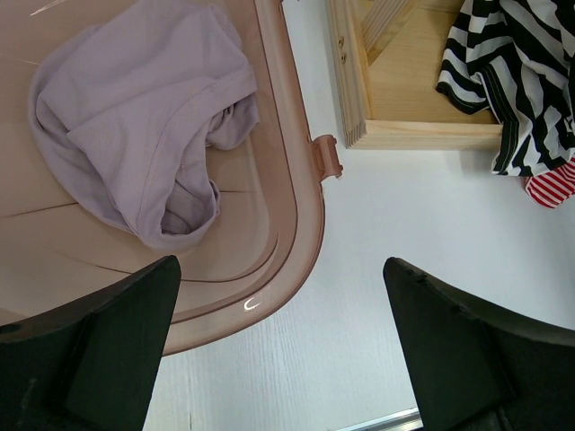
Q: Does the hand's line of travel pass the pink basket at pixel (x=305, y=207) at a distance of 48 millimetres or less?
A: no
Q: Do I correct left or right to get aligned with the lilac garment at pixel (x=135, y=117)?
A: I'm going with left.
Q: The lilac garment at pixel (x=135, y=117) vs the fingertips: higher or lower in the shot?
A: In the shot, the lilac garment at pixel (x=135, y=117) appears higher than the fingertips.
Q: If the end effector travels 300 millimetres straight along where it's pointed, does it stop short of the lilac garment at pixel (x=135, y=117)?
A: no
